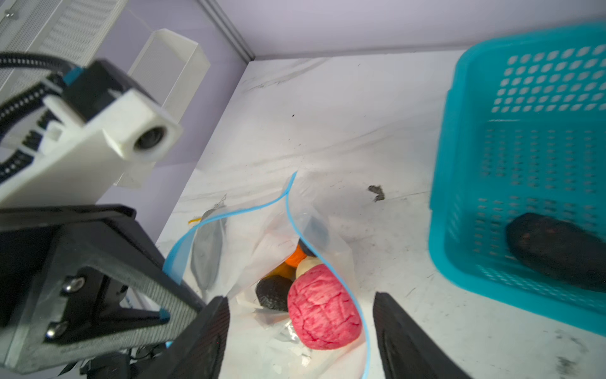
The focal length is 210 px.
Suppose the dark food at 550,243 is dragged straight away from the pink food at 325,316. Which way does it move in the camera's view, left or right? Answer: right
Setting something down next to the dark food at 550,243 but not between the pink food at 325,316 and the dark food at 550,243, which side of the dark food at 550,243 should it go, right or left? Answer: right
